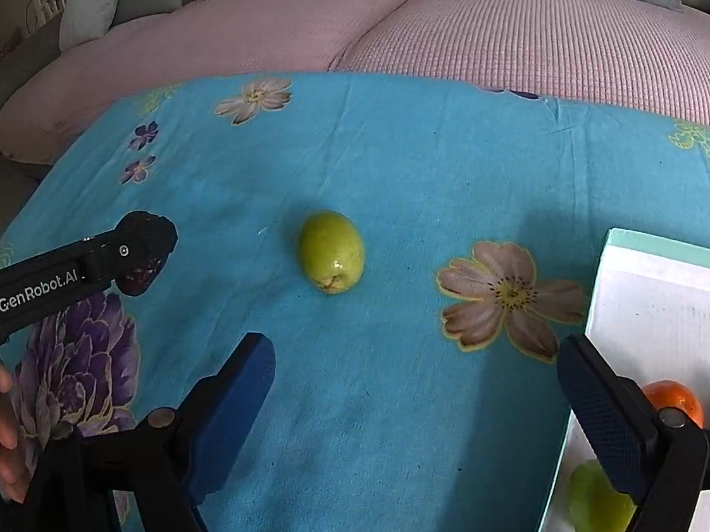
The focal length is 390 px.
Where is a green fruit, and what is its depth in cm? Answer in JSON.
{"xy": [331, 252], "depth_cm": 19.8}
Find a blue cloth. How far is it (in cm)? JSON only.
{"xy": [391, 481], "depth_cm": 14.5}
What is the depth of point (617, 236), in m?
0.185
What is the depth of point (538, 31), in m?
0.413
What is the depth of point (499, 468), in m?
0.144
